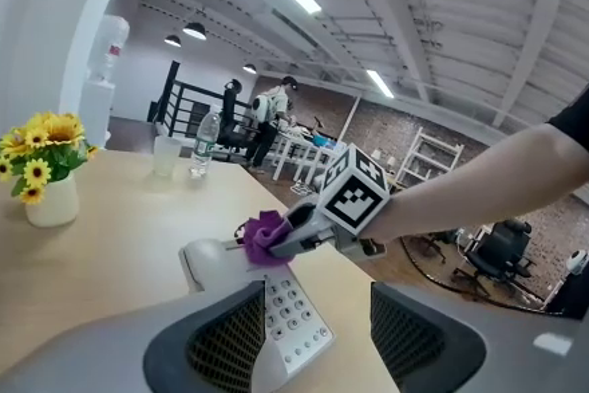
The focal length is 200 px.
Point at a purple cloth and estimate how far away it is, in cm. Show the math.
Location: (263, 231)
Edge pixels: (268, 211), (268, 266)
Size in pixels = 266 - 211 = 55 px
Real size ≈ 8.6 cm
Depth = focal length × real size / size in pixels = 200 × 8.6 / 55 = 31.3 cm
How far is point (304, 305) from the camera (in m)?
0.285
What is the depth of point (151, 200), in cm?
39.5
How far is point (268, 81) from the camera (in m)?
5.595
